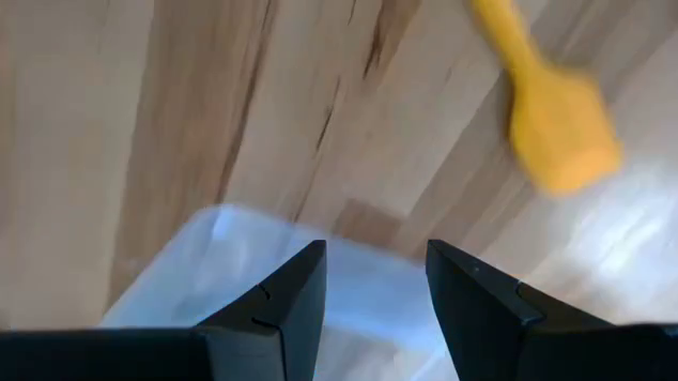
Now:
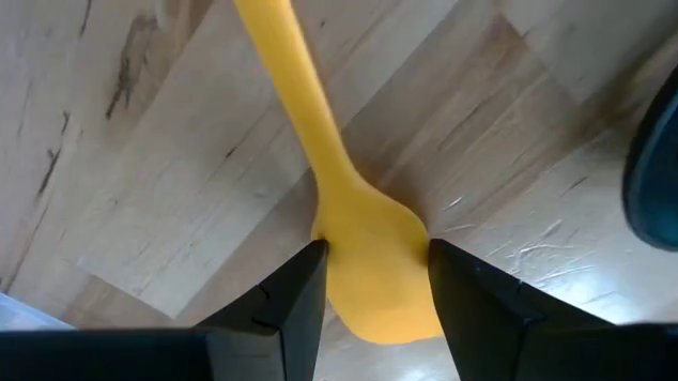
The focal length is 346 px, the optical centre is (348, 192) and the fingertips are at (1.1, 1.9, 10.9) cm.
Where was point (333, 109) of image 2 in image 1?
[522, 8]
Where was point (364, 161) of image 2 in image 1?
[545, 49]
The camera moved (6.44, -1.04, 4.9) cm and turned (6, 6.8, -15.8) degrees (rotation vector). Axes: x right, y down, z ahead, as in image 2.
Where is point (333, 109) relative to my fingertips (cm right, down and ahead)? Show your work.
Match in image 1: (522, 8)
Lens distortion: small
With the camera's turn undone = (522, 8) rotated by (-6, -6.8, 15.8) degrees = (502, 103)
Shift in x = 502 - 333 = 169 px
Pixels from centre = 502 - 348 = 154 px
Depth = (focal length × move right - pixels from centre × move ahead) / shift = (346 × 6.44 - 154 × 4.9) / 169 = (2228.24 - 754.6) / 169 = 1473.64 / 169 = 8.7 cm
Right of the camera = (x - centre x) × depth / focal length = (333 - 348) × 8.7 / 346 = -0.4 cm
Down from the camera = (y - centre y) × depth / focal length = (109 - 192) × 8.7 / 346 = -2.1 cm
Offset = (right, down, depth) - fingertips = (-0.4, -2.1, 8.7) - (1.1, 1.9, 10.9) = (-1.5, -4.0, -2.2) cm
Between the fingers? no
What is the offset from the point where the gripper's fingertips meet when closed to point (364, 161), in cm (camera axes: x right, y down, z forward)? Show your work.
Match in image 1: (545, 49)
Lens distortion: small
With the camera's turn undone = (545, 49) rotated by (-6, -6.8, 15.8) degrees = (513, 144)
Shift in x = 513 - 364 = 149 px
Pixels from centre = 513 - 348 = 165 px
Depth = (focal length × move right - pixels from centre × move ahead) / shift = (346 × 6.44 - 165 × 4.9) / 149 = (2228.24 - 808.5) / 149 = 1419.74 / 149 = 9.5 cm
Right of the camera = (x - centre x) × depth / focal length = (364 - 348) × 9.5 / 346 = 0.4 cm
Down from the camera = (y - centre y) × depth / focal length = (161 - 192) × 9.5 / 346 = -0.9 cm
Offset = (right, down, depth) - fingertips = (0.4, -0.9, 9.5) - (1.1, 1.9, 10.9) = (-0.7, -2.8, -1.4) cm
Between the fingers? no
